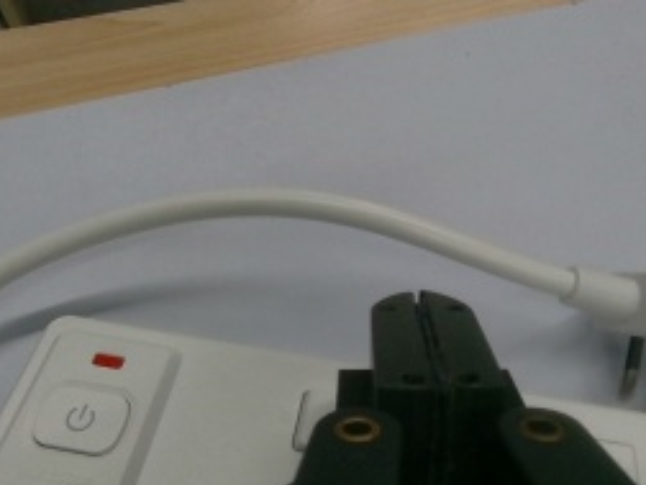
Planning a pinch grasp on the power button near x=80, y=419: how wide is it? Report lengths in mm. 18
